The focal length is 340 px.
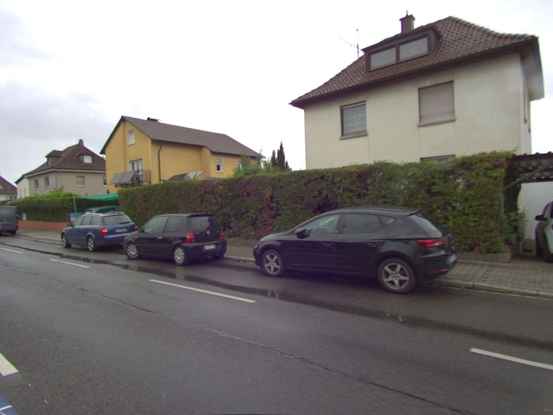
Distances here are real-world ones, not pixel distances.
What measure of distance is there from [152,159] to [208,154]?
5.27 meters

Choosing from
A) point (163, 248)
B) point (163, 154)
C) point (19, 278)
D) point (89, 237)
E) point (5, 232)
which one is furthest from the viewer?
point (163, 154)

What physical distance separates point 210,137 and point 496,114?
27.6 metres

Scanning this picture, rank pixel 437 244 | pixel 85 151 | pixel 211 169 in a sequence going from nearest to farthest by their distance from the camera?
pixel 437 244, pixel 211 169, pixel 85 151

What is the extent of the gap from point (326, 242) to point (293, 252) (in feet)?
2.88

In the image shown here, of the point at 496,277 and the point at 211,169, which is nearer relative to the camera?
the point at 496,277

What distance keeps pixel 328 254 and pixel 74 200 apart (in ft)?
72.8

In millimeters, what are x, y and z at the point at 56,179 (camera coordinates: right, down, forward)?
(-25916, -3181, 38740)

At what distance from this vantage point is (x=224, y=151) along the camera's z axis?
3268cm

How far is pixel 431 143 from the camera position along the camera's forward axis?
14.5m

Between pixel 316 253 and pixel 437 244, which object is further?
pixel 316 253

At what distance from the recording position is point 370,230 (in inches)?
251

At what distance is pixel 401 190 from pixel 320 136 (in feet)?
28.8

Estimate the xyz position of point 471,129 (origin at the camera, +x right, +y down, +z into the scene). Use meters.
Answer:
(7.33, -2.85, 13.64)

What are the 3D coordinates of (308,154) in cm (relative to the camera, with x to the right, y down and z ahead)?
(161, -265, 1791)

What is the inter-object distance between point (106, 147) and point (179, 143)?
28.1 feet

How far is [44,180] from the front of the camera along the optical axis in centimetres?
4075

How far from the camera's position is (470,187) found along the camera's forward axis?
857 centimetres

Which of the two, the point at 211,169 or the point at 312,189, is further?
the point at 211,169

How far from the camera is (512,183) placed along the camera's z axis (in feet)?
26.8

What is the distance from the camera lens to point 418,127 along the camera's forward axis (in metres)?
14.7

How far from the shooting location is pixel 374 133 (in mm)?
15828

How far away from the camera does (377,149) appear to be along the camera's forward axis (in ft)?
51.8
